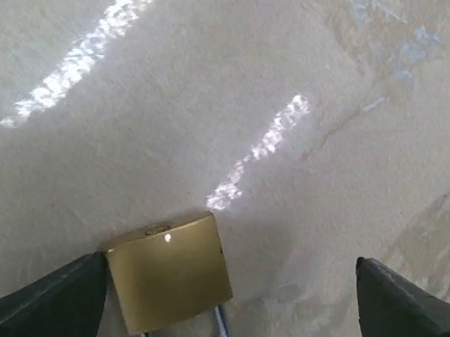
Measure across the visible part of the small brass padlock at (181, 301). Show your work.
Actual size ≈ 3.5 cm
Edges: (122, 315), (231, 290)
Size in pixels = √((231 - 122)² + (315 - 290)²) = 112 px
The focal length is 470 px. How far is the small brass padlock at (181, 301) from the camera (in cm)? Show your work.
Distance = focal length × actual size / size in pixels = 470 × 3.5 / 112 = 14.7 cm
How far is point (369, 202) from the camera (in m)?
0.19
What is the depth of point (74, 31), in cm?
14.3
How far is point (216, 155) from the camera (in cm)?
16.4
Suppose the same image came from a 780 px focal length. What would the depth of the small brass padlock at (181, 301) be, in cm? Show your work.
Distance = focal length × actual size / size in pixels = 780 × 3.5 / 112 = 24.4 cm
